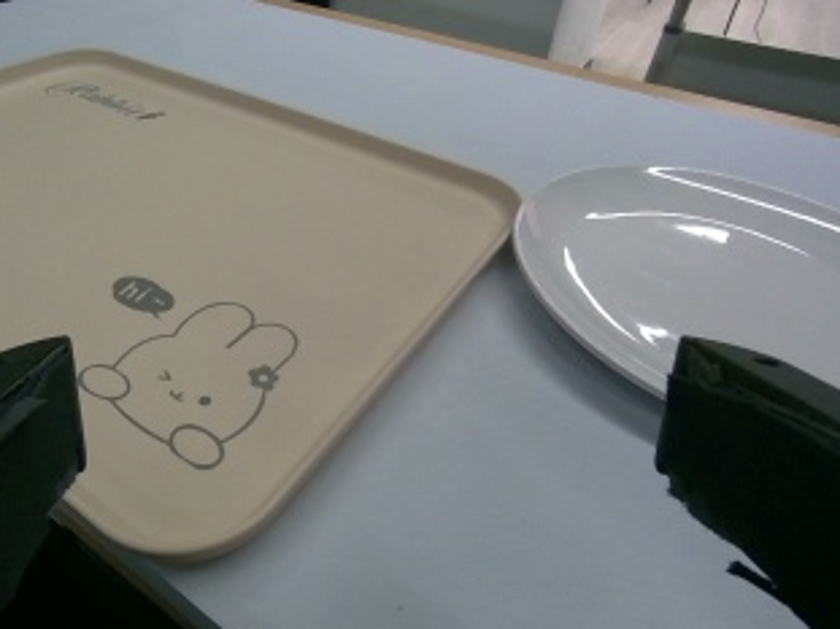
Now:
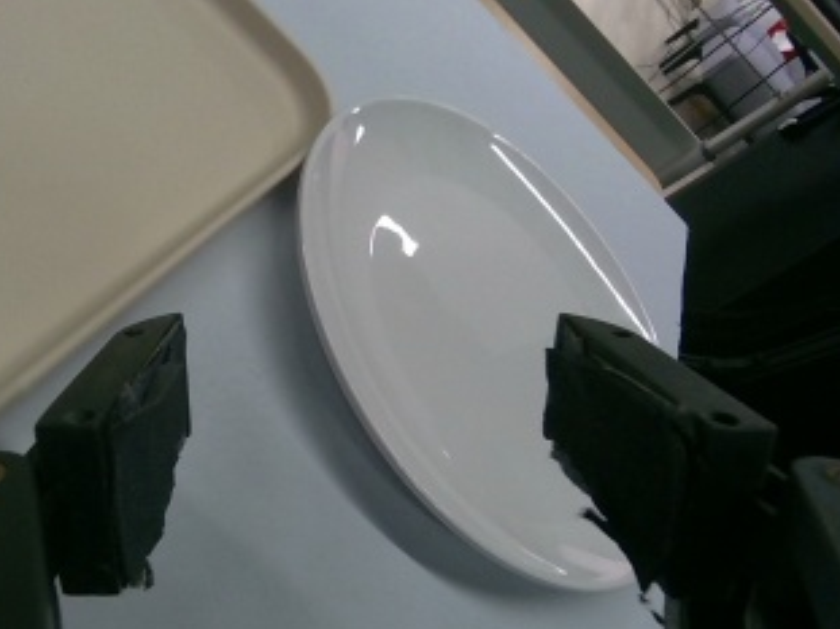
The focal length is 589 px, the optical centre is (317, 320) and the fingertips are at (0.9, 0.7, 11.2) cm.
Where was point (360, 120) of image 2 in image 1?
[540, 198]
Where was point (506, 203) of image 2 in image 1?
[700, 210]
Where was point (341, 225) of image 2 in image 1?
[553, 259]
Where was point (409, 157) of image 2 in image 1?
[591, 205]
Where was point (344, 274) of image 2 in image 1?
[565, 282]
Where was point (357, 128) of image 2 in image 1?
[539, 202]
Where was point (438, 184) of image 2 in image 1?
[626, 214]
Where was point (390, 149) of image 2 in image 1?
[571, 205]
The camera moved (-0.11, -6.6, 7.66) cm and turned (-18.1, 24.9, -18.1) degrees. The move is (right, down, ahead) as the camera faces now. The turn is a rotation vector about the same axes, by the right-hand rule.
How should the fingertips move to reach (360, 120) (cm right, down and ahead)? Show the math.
Same point in image 1: (540, 198)
Lens distortion: small
Corrected for the turn = (540, 198) rotated by (18.1, -24.9, 18.1) degrees = (342, 43)
Disparity in y = 43 - 120 = -77 px
Pixels from centre = 43 - 320 = -277 px
Depth = (focal length · move down - pixels from centre · move ahead) / disparity = (589 · (-6.6) - (-277) · 7.66) / (-77) = (-3887.4 - (-2121.82)) / (-77) = -1765.58 / (-77) = 22.9 cm
Right of the camera = (x - centre x) · depth / focal length = (360 - 317) · 22.9 / 589 = 1.7 cm
Down from the camera = (y - centre y) · depth / focal length = (120 - 320) · 22.9 / 589 = -7.8 cm
From the fingertips = (right, down, depth) - fingertips = (1.7, -7.8, 22.9) - (0.9, 0.7, 11.2) = (0.8, -8.5, 11.7) cm
Between the fingers? no
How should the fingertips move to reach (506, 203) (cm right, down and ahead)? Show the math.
Same point in image 1: (700, 210)
Lens distortion: small
Corrected for the turn = (700, 210) rotated by (18.1, -24.9, 18.1) degrees = (459, 118)
Disparity in y = 118 - 203 = -85 px
Pixels from centre = 118 - 320 = -202 px
Depth = (focal length · move down - pixels from centre · move ahead) / disparity = (589 · (-6.6) - (-202) · 7.66) / (-85) = (-3887.4 - (-1547.32)) / (-85) = -2340.08 / (-85) = 27.5 cm
Right of the camera = (x - centre x) · depth / focal length = (506 - 317) · 27.5 / 589 = 8.8 cm
Down from the camera = (y - centre y) · depth / focal length = (203 - 320) · 27.5 / 589 = -5.5 cm
From the fingertips = (right, down, depth) - fingertips = (8.8, -5.5, 27.5) - (0.9, 0.7, 11.2) = (7.9, -6.2, 16.3) cm
Between the fingers? no
